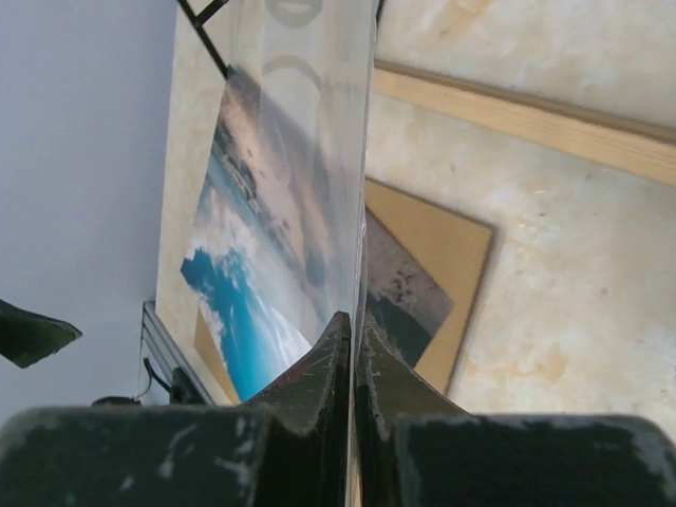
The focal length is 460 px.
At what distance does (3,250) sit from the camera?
2.319 ft

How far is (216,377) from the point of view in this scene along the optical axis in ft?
1.884

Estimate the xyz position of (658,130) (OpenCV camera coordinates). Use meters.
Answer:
(0.131, -0.050, 0.178)

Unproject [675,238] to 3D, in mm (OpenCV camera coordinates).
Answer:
(139, -6, 179)

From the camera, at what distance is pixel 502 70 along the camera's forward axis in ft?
0.799

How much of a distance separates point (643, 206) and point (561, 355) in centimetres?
8.1

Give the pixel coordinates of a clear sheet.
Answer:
(324, 158)

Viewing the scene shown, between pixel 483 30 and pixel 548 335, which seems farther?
pixel 483 30

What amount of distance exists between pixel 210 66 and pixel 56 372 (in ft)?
1.945

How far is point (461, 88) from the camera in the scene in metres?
0.251

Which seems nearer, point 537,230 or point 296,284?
point 537,230

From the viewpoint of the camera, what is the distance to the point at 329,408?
7.6cm

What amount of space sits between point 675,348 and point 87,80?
2.554ft

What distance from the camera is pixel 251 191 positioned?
0.482m

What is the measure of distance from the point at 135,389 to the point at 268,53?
0.715 m

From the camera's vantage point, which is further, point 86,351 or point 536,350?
point 86,351

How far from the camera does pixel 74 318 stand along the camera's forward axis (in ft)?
2.608

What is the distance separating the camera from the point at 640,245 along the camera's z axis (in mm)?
189
